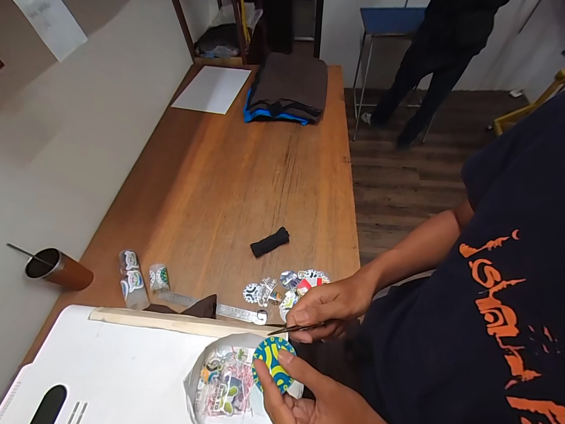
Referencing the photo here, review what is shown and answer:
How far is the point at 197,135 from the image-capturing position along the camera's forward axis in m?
1.113

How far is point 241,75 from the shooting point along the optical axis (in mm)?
1418

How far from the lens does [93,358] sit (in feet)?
1.611

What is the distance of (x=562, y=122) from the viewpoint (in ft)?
0.735

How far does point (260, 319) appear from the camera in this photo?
68.6cm

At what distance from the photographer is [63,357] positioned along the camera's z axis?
48.7cm

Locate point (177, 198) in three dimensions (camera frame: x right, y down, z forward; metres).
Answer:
(-0.403, -0.052, 0.947)

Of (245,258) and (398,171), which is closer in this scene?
(245,258)

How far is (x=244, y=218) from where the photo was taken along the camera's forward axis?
87.2 centimetres

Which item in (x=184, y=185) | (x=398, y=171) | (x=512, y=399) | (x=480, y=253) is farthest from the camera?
(x=398, y=171)

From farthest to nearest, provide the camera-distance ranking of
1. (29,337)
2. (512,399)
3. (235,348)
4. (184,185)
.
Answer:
(184,185) > (29,337) > (235,348) > (512,399)

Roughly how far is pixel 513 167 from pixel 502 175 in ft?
0.044

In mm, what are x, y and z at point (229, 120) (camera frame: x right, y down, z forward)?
(-255, -437, 1177)

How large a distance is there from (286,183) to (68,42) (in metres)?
0.678

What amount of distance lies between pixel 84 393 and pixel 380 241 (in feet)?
5.240

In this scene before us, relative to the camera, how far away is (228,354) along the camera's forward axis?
494mm

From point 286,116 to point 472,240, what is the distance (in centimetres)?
99.4

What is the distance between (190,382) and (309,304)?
0.958 ft

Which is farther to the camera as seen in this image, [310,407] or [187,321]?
[187,321]

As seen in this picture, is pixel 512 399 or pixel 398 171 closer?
pixel 512 399

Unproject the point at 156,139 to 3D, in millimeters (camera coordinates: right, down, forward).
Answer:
(-538, -310, 1056)

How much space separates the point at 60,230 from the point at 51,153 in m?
0.214

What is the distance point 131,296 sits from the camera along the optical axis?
0.689 metres
